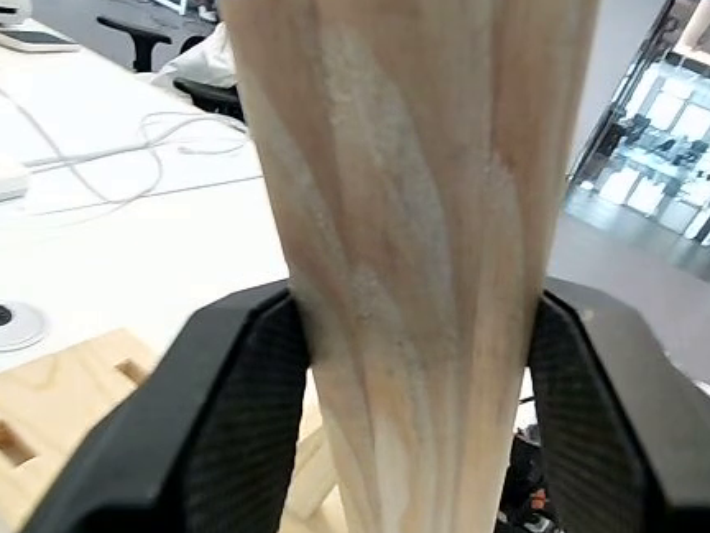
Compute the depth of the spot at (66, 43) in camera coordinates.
1024 mm
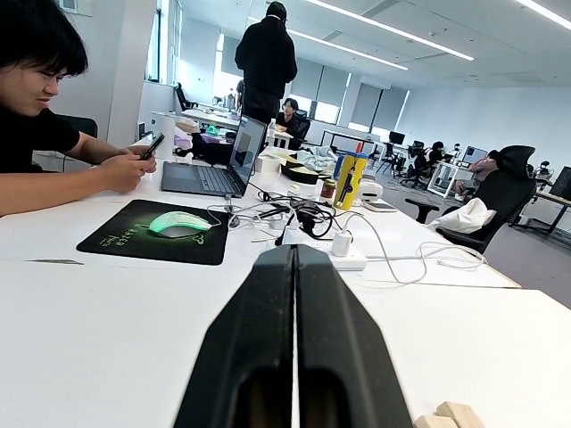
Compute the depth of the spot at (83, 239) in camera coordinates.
488 mm
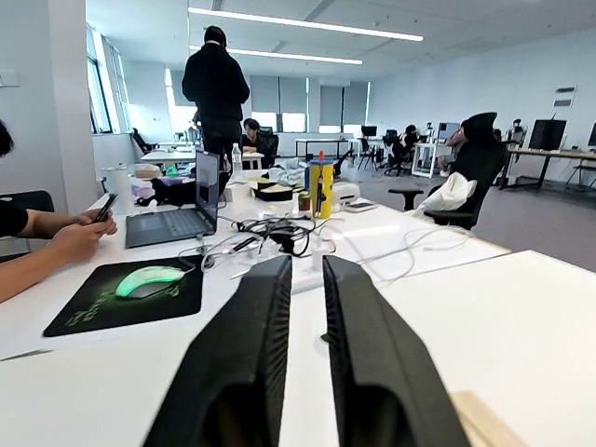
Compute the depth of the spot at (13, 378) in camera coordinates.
365 mm
